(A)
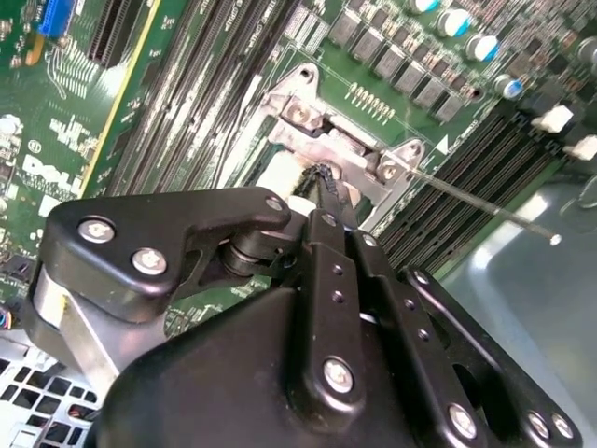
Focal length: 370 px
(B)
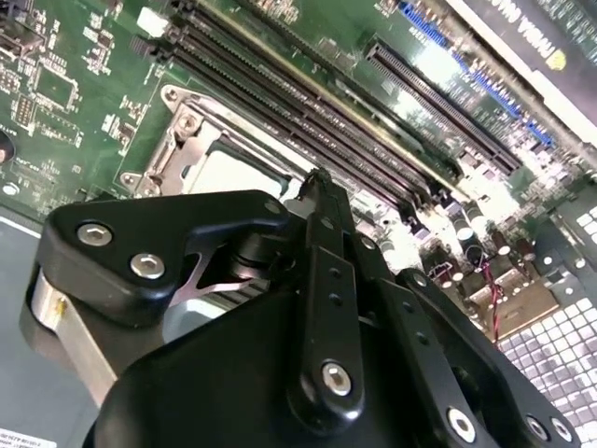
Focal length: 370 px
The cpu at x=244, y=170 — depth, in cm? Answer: 17.9
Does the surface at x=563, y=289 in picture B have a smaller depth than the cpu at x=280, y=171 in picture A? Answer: nope
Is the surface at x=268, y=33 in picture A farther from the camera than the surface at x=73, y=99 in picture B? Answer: nope
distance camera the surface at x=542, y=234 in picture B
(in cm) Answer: 20.1
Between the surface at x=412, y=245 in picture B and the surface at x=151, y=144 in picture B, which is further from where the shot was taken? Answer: surface at x=412, y=245 in picture B
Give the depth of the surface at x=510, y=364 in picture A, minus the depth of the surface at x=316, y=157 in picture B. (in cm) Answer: -8.2
